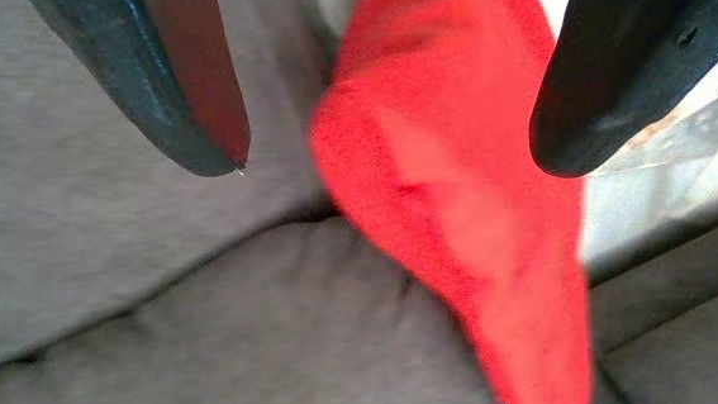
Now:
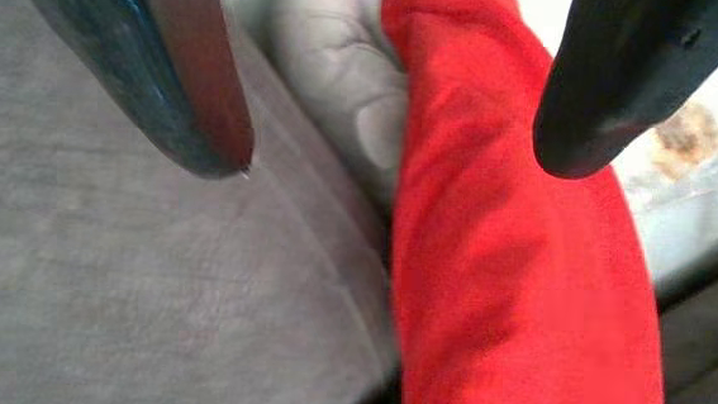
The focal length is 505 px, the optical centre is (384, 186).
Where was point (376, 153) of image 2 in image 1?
[333, 17]
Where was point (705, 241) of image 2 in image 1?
[654, 216]
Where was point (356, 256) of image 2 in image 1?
[298, 67]
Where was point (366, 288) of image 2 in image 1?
[305, 98]
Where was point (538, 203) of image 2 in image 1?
[474, 19]
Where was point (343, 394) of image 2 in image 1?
[271, 194]
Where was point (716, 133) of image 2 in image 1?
hidden
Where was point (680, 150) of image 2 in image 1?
hidden
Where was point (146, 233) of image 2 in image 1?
out of view
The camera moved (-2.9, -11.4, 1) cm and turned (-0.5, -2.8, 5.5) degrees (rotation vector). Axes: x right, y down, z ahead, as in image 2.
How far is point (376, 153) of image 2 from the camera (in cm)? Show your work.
Match in image 1: (333, 17)
Lens distortion: small
Without the rotation = (333, 17) rotated by (0.5, 2.8, -5.5) degrees = (342, 17)
Shift in y = 17 - 153 = -136 px
Pixels from centre = 17 - 186 = -169 px
Depth = (focal length × move down - pixels from centre × move ahead) / shift = (505 × (-11.4) - (-169) × 1) / (-136) = (-5757 - (-169)) / (-136) = -5588 / (-136) = 41.1 cm
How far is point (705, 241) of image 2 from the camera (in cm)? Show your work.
Match in image 1: (654, 216)
Lens distortion: small
Without the rotation = (654, 216) rotated by (0.5, 2.8, -5.5) degrees = (688, 184)
Shift in y = 184 - 241 = -57 px
Pixels from centre = 184 - 186 = -2 px
Depth = (focal length × move down - pixels from centre × move ahead) / shift = (505 × (-11.4) - (-2) × 1) / (-57) = (-5757 - (-2)) / (-57) = -5755 / (-57) = 101.0 cm
